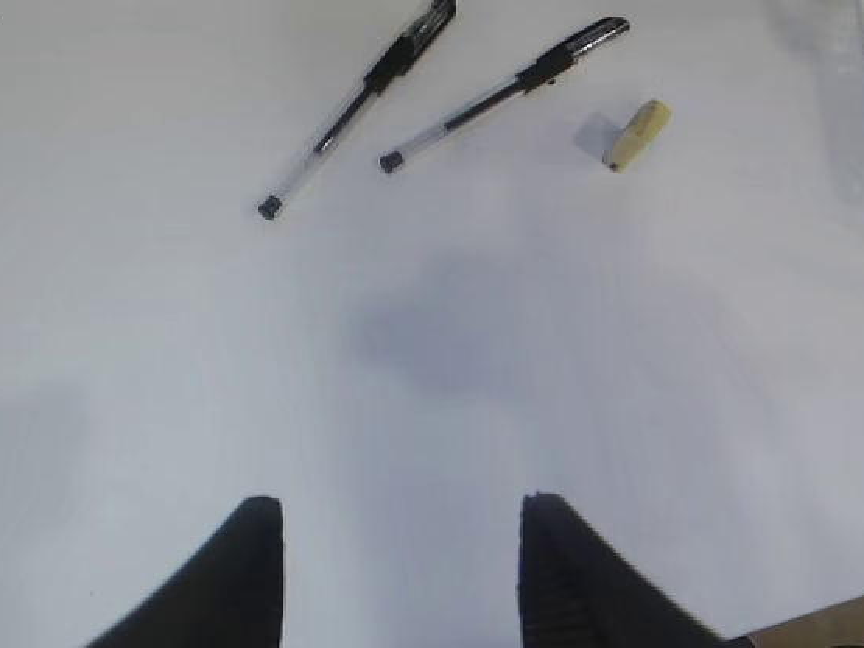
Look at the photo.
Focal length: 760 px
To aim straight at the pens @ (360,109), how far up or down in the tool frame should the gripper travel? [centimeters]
5 up
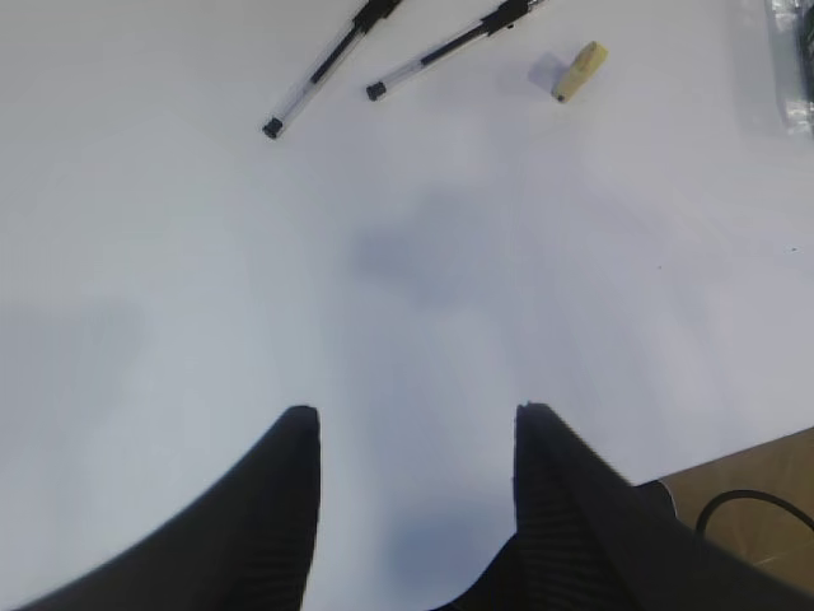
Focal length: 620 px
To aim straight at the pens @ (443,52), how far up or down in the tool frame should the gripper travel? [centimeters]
7 up
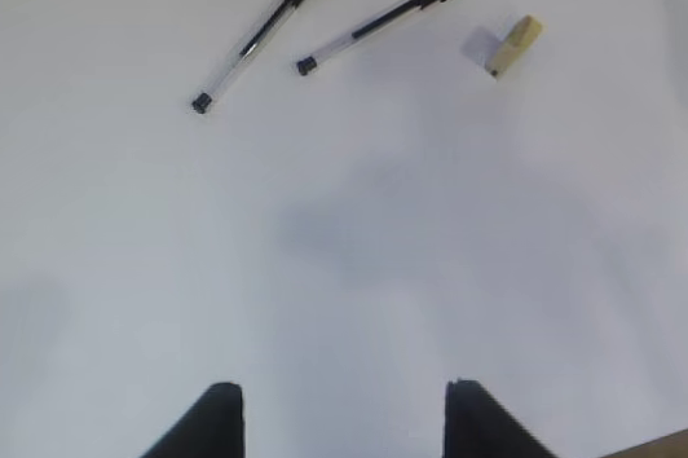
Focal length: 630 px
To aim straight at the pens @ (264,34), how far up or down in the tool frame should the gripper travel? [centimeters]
6 up
